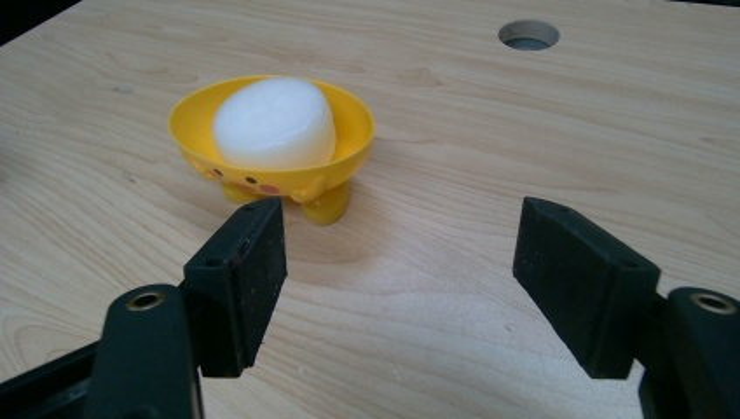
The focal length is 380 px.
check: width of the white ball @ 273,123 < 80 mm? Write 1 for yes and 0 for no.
1

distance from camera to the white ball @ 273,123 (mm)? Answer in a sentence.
The camera is separated from the white ball @ 273,123 by 194 mm.

